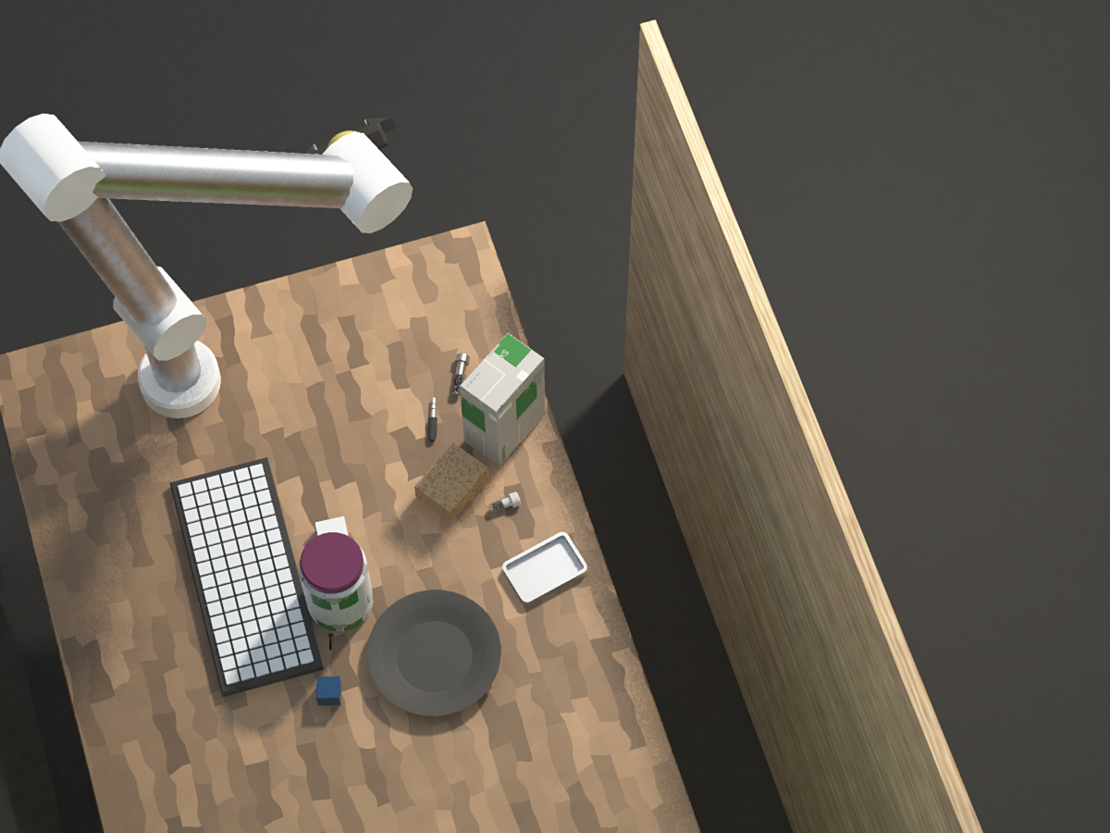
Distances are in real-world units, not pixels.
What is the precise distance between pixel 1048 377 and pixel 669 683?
80.3cm

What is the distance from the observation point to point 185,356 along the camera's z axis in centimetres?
320.9

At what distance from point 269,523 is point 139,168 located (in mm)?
614

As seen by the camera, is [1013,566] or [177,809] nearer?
[177,809]

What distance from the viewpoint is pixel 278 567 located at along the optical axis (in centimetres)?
318.9

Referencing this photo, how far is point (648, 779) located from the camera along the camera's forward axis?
308.3 cm

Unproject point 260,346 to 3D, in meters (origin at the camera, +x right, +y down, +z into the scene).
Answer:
(-0.393, -0.093, 3.346)

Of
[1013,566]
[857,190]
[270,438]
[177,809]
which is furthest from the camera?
[857,190]

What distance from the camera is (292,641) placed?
3.145m

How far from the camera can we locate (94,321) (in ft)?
13.309

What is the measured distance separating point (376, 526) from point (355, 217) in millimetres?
494

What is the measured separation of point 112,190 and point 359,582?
1.968ft

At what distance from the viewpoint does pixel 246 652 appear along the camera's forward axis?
3.140 m

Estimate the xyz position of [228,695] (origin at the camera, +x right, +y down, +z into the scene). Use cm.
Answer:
(-40.8, 34.8, 313.0)

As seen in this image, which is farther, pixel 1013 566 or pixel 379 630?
pixel 1013 566

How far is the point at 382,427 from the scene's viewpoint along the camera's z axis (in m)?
3.294

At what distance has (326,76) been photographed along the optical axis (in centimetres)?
426.1
